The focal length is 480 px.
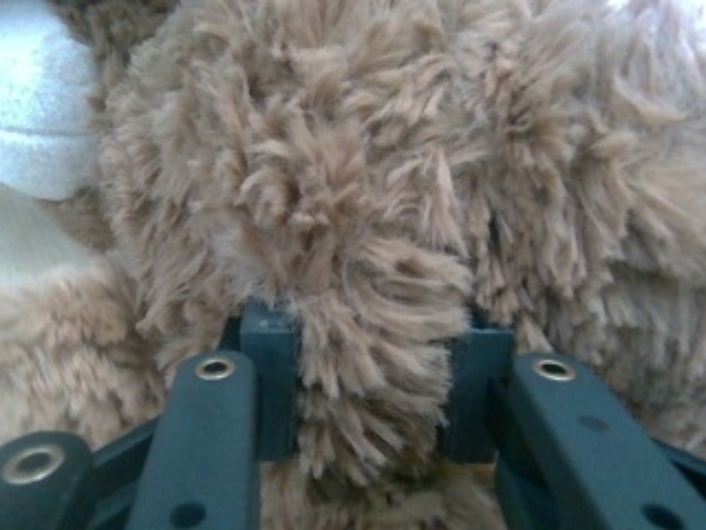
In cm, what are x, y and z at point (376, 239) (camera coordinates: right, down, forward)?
(0.4, -0.4, 7.6)

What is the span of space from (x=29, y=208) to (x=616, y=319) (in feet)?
0.786

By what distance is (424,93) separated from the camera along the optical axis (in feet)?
0.247

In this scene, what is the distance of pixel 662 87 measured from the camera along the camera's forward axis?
0.240 ft

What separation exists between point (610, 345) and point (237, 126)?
69 mm

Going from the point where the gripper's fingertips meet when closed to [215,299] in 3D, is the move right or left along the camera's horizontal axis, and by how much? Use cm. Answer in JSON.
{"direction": "left", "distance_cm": 2.6}

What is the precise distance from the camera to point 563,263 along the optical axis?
75mm

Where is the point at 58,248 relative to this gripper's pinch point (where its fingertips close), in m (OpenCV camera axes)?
(-0.126, -0.014, 0.083)

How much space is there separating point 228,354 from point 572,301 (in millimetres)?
54

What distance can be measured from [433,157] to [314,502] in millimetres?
62

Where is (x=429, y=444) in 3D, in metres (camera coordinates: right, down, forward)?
(0.013, 0.030, 0.081)

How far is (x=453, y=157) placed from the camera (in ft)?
0.248

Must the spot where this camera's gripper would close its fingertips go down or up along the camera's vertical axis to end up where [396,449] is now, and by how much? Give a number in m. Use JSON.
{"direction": "down", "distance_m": 0.024}

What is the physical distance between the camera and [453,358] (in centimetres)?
7.8

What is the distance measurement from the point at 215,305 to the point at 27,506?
0.153 ft

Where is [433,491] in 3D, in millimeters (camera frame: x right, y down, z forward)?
(14, 39, 84)

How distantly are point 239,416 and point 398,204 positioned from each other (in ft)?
0.129

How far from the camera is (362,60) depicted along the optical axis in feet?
0.249

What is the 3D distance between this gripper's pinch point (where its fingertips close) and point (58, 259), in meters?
0.145

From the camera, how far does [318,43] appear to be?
7.7 cm

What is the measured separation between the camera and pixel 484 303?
3.05 inches

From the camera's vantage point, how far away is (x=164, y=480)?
49 millimetres
